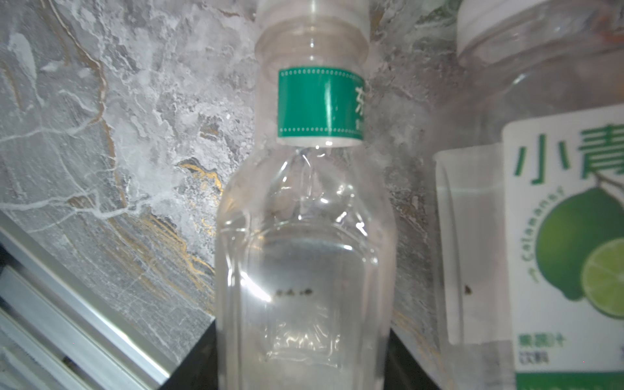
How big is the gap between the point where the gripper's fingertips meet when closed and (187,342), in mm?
82

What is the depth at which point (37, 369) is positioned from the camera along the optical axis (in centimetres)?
14.7

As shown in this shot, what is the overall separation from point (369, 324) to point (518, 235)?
0.06 meters

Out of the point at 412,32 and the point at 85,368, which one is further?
the point at 85,368

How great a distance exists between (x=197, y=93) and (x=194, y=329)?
0.420 ft

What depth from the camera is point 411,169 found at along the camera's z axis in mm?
108

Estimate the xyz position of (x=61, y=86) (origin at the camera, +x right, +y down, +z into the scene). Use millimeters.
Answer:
(-140, -58, 129)

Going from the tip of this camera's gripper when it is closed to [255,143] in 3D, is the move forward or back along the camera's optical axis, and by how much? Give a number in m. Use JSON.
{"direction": "forward", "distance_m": 0.023}

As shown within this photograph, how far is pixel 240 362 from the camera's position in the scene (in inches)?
3.01

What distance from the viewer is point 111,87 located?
0.12 metres

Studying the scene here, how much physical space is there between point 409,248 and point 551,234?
0.05 meters

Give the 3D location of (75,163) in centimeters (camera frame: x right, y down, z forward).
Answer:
(-13.4, -1.5, 13.2)

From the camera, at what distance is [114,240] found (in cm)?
13.3

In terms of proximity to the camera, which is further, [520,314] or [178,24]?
[178,24]

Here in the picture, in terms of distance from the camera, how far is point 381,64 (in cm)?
10.6

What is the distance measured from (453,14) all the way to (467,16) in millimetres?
35

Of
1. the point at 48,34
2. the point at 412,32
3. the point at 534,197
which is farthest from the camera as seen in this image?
the point at 48,34

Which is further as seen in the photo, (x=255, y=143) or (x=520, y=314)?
(x=255, y=143)

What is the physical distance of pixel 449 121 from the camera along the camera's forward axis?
0.341 feet

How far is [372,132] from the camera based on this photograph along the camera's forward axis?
0.11 meters

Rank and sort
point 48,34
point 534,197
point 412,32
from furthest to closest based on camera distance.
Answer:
point 48,34, point 412,32, point 534,197

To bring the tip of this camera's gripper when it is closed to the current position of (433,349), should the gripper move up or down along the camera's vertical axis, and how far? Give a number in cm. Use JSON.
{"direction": "down", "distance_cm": 2.6}

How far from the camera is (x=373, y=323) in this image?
8.2cm

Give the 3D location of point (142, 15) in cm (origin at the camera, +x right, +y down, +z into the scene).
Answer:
(-8.5, -9.0, 12.0)

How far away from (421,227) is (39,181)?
226mm

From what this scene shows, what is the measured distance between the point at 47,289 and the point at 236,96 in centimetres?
17.2

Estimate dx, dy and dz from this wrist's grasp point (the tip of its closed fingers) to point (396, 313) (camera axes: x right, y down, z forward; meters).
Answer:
(0.053, 0.009, 0.019)
